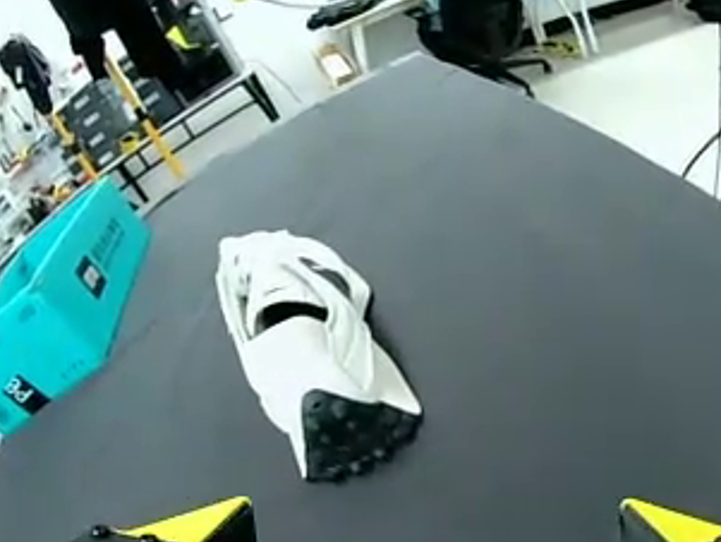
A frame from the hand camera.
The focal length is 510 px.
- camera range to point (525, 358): 323 millimetres.
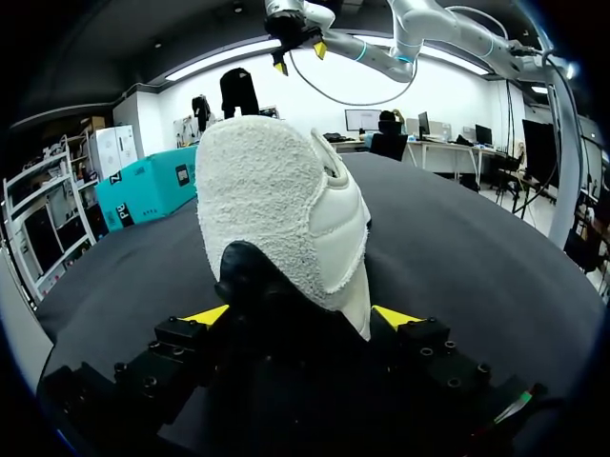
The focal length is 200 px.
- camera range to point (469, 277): 123 millimetres.
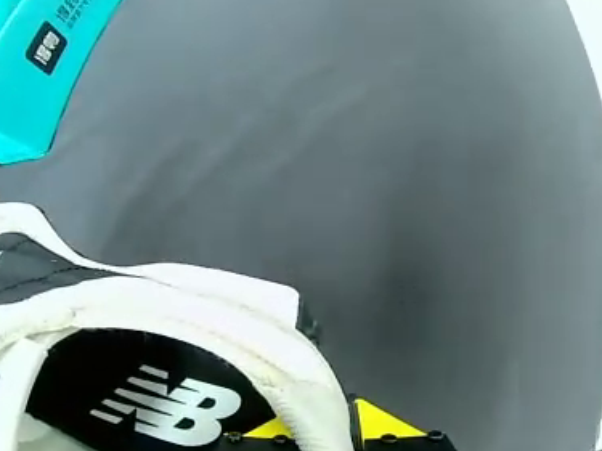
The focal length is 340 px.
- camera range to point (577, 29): 303 millimetres.
